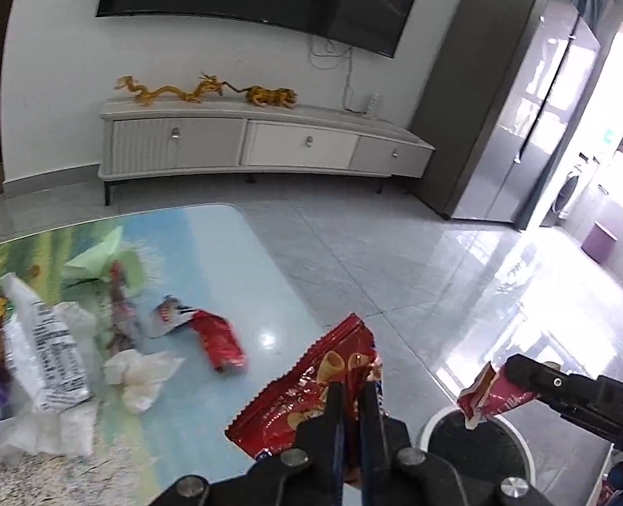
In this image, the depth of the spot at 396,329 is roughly 106.8 centimetres.
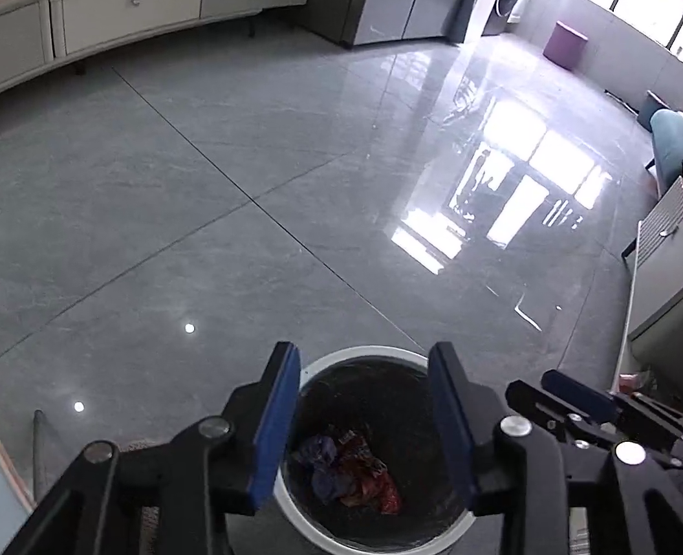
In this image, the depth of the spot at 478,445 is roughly 8.4 centimetres.
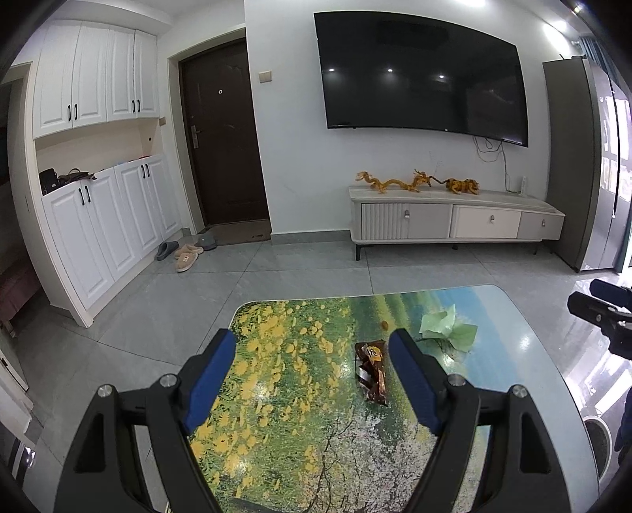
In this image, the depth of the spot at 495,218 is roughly 127.5 centimetres.
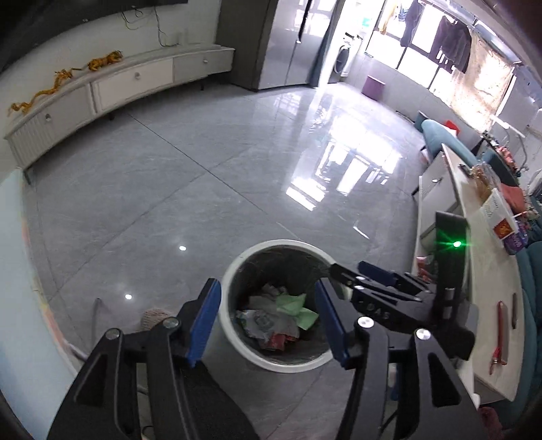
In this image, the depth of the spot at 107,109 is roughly 86.2 centimetres.
